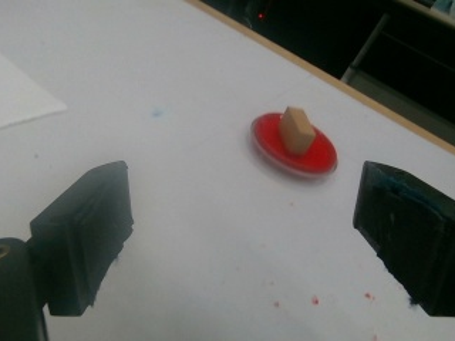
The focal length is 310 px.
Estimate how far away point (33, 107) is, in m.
0.22
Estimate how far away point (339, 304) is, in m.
0.18
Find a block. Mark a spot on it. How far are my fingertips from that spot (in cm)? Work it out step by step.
Where the fingertips would meet: at (242, 188), depth ≈ 11.2 cm
Block: at (296, 130), depth ≈ 23.6 cm
Forward = object depth − fingertip depth = 23.6 − 11.2 = 12.4 cm
Right of the fingertips ≈ 5.1 cm
Down from the fingertips ≈ -3.7 cm
Straight-line distance = √(forward² + right² + down²) = √(12.4² + 5.1² + (-3.7)²) = 13.9 cm
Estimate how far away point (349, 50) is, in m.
1.52
